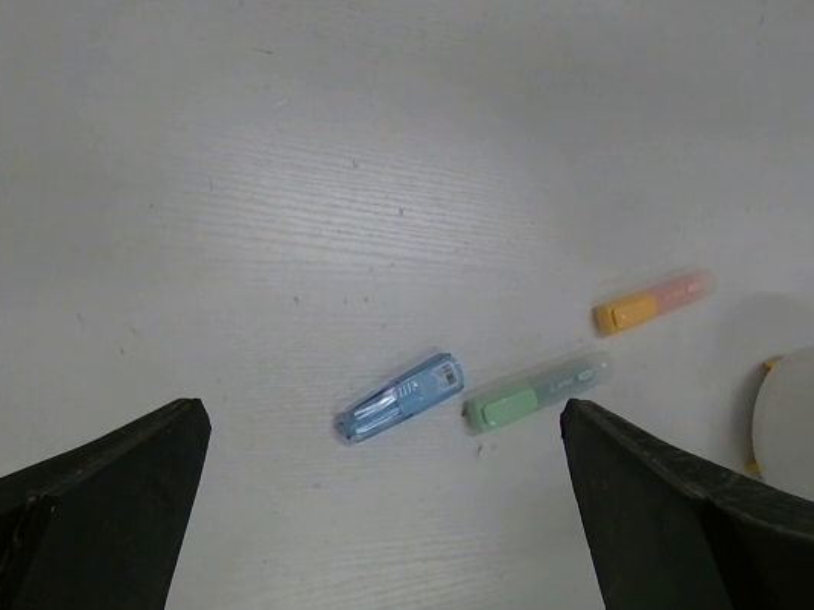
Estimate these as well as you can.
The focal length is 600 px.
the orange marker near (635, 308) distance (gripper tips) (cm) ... 33.5
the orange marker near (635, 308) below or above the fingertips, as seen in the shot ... above
